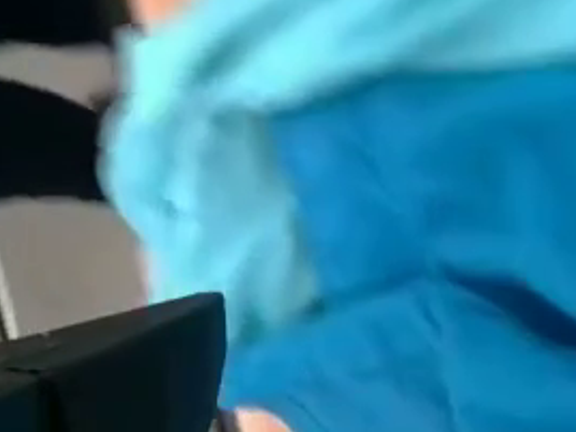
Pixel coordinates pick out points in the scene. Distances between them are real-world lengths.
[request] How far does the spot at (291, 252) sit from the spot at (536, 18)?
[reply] 11.8 centimetres
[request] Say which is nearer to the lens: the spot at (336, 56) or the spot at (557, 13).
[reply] the spot at (557, 13)
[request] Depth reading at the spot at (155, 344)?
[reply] 8.4 centimetres
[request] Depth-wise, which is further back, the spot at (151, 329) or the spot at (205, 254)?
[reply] the spot at (205, 254)
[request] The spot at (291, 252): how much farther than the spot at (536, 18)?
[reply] 8.8 centimetres
